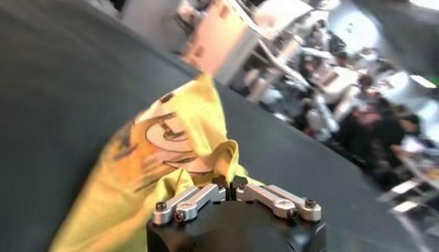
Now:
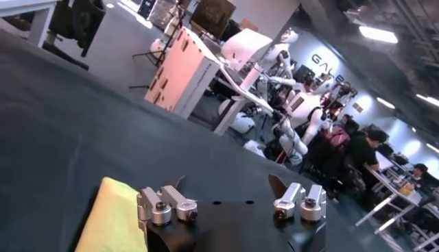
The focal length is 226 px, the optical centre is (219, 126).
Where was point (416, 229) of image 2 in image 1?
[433, 213]
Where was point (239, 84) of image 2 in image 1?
[276, 57]
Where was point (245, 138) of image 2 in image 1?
[270, 110]
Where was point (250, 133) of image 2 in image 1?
[276, 106]
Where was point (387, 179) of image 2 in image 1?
[414, 162]
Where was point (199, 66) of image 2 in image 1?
[241, 36]
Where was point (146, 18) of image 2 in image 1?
out of view
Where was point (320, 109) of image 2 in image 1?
[355, 86]
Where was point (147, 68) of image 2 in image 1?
[175, 32]
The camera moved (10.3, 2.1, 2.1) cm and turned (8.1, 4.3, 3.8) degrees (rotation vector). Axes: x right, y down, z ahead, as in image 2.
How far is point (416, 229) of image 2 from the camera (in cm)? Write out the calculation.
Match in image 1: (433, 213)
Lens distortion: small
Corrected for the turn = (433, 213) rotated by (-8.1, -4.3, -3.8) degrees = (420, 230)
Disparity in x = 420 - 416 = 4 px, too small to triangulate
Depth: about 397.1 cm
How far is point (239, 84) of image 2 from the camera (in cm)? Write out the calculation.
Match in image 1: (276, 57)
Lens distortion: small
Corrected for the turn = (276, 57) rotated by (-8.1, -4.3, -3.8) degrees = (253, 89)
Disparity in x = 253 - 239 = 14 px
Pixels from centre = 253 - 219 = 34 px
Depth = (focal length * move right - pixels from centre * move ahead) / disparity = (226 * 10.3 - 34 * 2.1) / 14 = (2327.8 - 71.4) / 14 = 2256.4 / 14 = 161.2 cm
